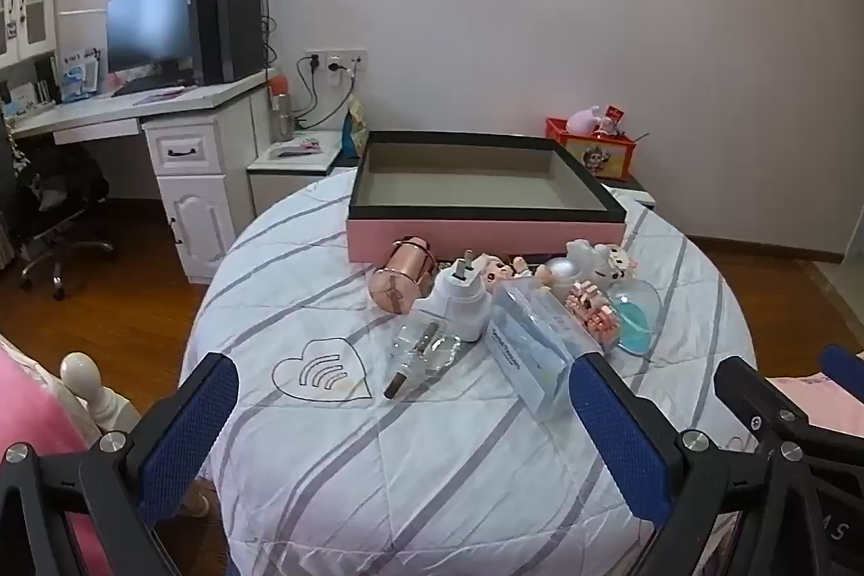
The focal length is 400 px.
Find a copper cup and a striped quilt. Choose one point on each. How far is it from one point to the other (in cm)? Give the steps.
Copper cup: pixel (404, 280), depth: about 30.9 cm
Striped quilt: pixel (440, 515), depth: about 17.9 cm
Difference in the image plane: about 12.0 cm
Depth difference = 30.9 - 17.9 = 13.0 cm
Straight-line distance = sqrt(difference in the image plane^2 + depth difference^2) = sqrt(12.0^2 + 13.0^2) = 17.7 cm
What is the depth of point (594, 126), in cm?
133.6
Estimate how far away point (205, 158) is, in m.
1.143
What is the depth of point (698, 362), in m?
0.256
